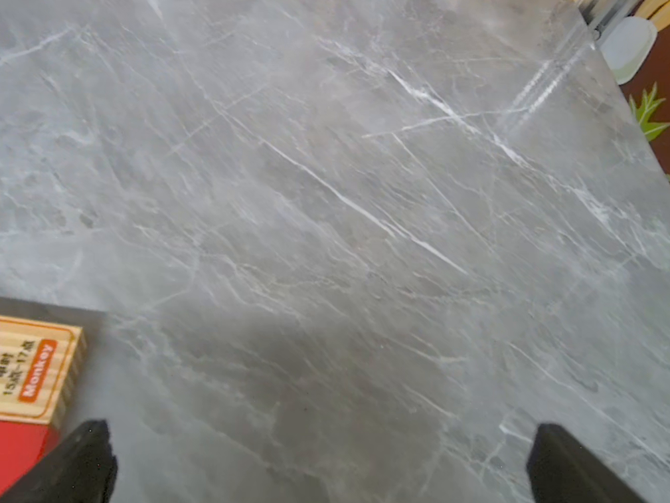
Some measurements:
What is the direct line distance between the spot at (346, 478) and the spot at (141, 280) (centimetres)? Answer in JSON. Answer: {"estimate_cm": 11}
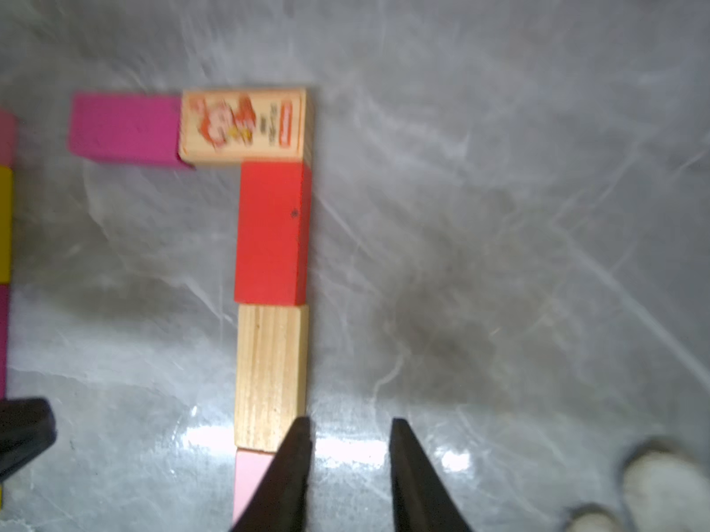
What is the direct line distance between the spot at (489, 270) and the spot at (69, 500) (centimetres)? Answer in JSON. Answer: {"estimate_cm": 24}
